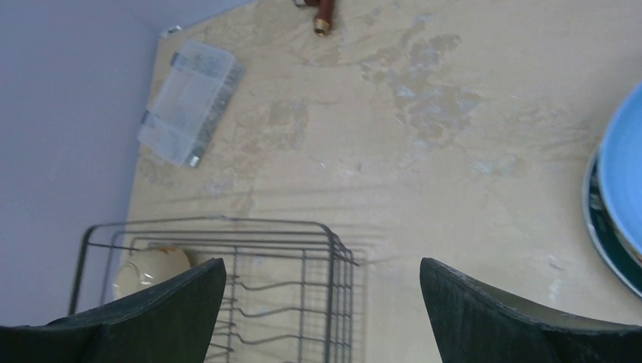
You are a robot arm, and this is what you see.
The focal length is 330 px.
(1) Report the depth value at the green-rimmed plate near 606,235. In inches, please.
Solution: ~10.3 in
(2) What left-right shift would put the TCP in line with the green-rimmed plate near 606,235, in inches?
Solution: Right: 9.0 in
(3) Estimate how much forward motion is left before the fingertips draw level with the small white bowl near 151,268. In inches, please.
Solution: ~6.9 in
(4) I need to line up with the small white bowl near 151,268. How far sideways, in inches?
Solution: Left: 9.3 in
